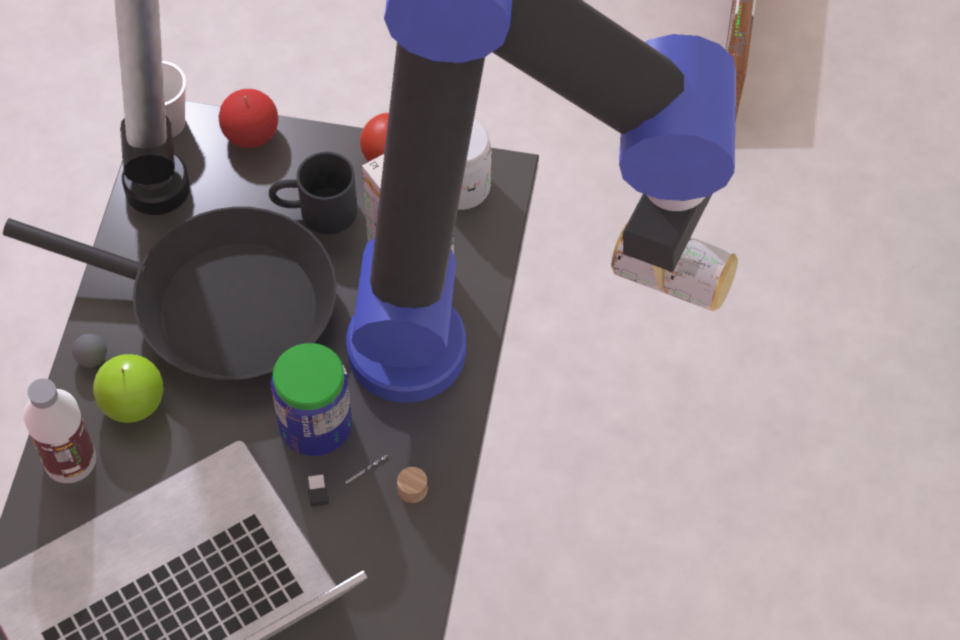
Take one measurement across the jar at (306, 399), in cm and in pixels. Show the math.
True span: about 8.1 cm
Edge pixels: (275, 405), (348, 393)
Apparent span = sqrt((348 - 275)^2 + (405 - 393)^2) = 74 px
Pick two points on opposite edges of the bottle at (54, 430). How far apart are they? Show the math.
True span: about 5.6 cm
Edge pixels: (33, 440), (82, 419)
Apparent span = sqrt((82 - 33)^2 + (440 - 419)^2) = 53 px
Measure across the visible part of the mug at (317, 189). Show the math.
True span: about 9.5 cm
Edge pixels: (299, 166), (347, 227)
Apparent span = sqrt((347 - 299)^2 + (227 - 166)^2) = 78 px
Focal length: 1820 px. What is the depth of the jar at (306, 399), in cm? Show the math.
Depth = focal length * true span / apparent span = 1820 * 8.1 / 74 = 199.2 cm
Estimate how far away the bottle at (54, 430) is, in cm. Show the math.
Depth = focal length * true span / apparent span = 1820 * 5.6 / 53 = 192.3 cm
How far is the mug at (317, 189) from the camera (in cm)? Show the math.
Depth = focal length * true span / apparent span = 1820 * 9.5 / 78 = 221.7 cm
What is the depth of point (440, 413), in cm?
212.5
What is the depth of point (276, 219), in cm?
221.2
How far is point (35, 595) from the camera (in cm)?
199.2
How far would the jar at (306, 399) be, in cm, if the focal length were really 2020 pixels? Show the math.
Depth = focal length * true span / apparent span = 2020 * 8.1 / 74 = 221.1 cm
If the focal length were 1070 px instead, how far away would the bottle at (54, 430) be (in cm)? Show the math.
Depth = focal length * true span / apparent span = 1070 * 5.6 / 53 = 113.1 cm
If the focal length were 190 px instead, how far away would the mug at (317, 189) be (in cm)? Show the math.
Depth = focal length * true span / apparent span = 190 * 9.5 / 78 = 23.1 cm
